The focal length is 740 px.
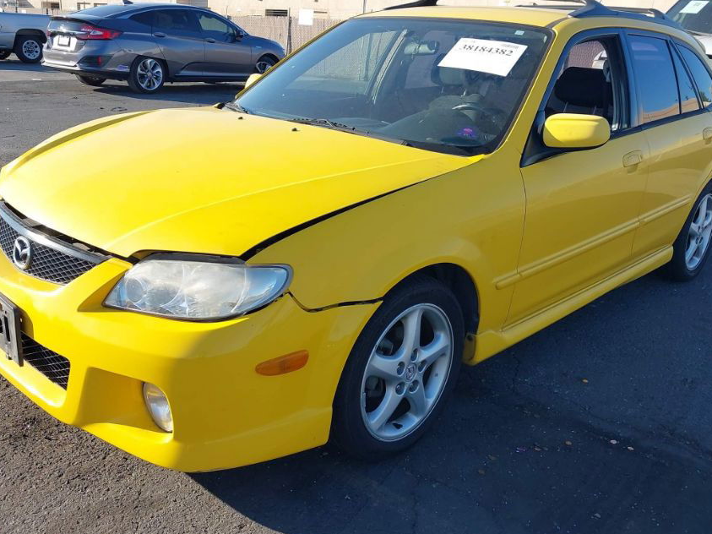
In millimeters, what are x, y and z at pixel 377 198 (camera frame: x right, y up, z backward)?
(77, 244, -2632)

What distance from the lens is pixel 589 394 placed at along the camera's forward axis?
3.58 metres

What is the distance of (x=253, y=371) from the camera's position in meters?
2.26

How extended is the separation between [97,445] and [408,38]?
249cm

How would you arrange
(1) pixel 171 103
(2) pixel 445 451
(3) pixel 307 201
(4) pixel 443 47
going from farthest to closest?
(1) pixel 171 103, (4) pixel 443 47, (2) pixel 445 451, (3) pixel 307 201

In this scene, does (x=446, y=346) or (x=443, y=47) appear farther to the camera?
(x=443, y=47)

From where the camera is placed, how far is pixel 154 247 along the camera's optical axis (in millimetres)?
2327

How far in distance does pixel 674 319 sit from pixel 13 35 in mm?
17926

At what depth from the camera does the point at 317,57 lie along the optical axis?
4.14 metres

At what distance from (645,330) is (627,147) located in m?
1.18

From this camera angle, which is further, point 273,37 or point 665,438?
point 273,37

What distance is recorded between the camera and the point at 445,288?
9.42 ft

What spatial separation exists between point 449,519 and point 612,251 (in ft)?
6.38

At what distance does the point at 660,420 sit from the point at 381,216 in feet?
5.78

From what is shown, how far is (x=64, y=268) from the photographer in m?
2.46

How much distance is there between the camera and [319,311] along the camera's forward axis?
237cm

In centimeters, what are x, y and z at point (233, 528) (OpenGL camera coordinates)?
(-41, -87, -248)

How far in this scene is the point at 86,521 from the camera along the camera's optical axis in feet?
8.03

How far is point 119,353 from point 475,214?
1.44 m

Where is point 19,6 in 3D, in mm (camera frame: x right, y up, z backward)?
(-27625, 21357, -60429)

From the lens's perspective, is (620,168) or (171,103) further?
(171,103)

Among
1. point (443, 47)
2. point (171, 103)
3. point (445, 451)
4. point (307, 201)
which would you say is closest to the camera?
point (307, 201)

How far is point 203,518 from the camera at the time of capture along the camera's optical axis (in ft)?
8.26
